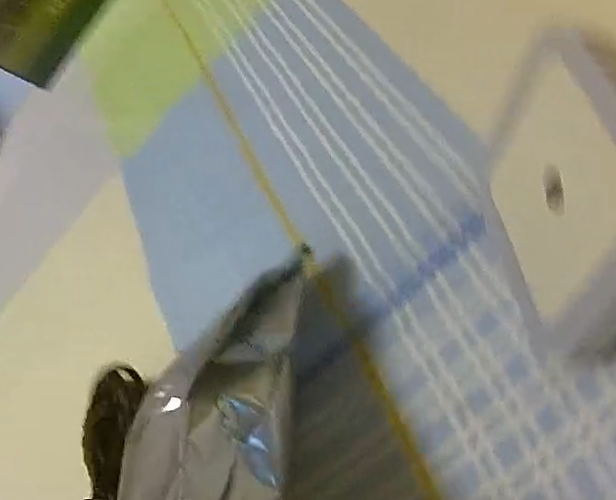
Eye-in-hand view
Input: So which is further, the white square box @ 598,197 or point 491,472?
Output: Point 491,472.
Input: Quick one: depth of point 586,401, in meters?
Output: Approximately 0.171 meters.
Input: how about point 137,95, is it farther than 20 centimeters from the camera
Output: Yep.
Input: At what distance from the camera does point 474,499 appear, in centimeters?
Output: Approximately 17.9 centimeters.
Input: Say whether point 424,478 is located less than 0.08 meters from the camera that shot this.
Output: Nope.
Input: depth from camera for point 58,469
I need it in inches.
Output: Approximately 11.6 inches.
